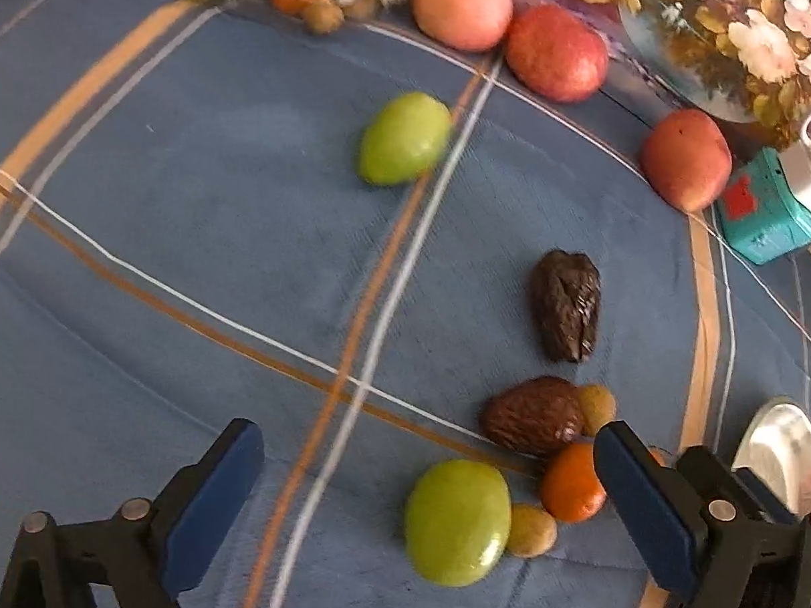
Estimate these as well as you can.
If one sentence says the wrinkled dark date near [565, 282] is not left of centre and another says the wrinkled dark date is not right of centre, which sentence is correct, the first or the second?

the first

Would swinging the camera right bring the teal box near [762, 220] closer to the middle of the image?

yes

Where would you grab the wrinkled dark date, its right or left side, to pull it out toward the nearest side edge of the image?

right

